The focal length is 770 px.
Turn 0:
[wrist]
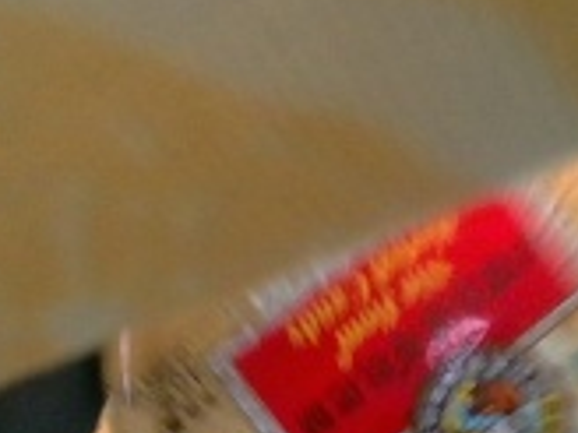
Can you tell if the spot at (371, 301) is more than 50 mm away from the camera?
Yes
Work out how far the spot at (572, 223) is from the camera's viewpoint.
Around 72 mm.
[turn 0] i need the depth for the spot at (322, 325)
Its depth is about 73 mm.
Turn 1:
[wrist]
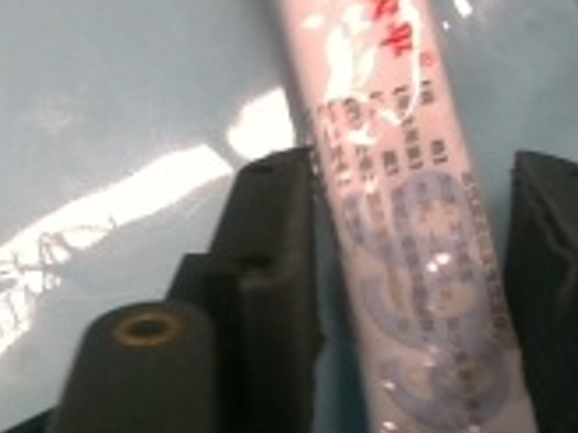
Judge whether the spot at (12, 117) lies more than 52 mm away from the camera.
Yes
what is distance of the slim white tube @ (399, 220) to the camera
Estimated at 87 mm.
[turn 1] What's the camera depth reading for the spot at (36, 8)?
I'd estimate 114 mm.
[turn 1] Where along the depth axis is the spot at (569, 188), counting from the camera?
86 mm.
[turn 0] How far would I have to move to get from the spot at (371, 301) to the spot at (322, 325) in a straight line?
It's about 5 mm.
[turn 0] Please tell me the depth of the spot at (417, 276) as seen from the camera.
About 72 mm.
